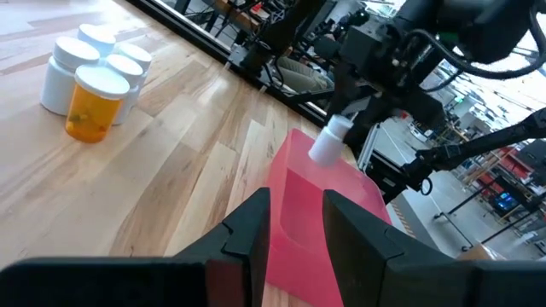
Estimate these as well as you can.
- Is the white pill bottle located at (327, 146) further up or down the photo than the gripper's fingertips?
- up
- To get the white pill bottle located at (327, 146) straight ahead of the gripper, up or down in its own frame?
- down
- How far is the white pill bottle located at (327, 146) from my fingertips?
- ~11.7 in
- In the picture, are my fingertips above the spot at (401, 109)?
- no
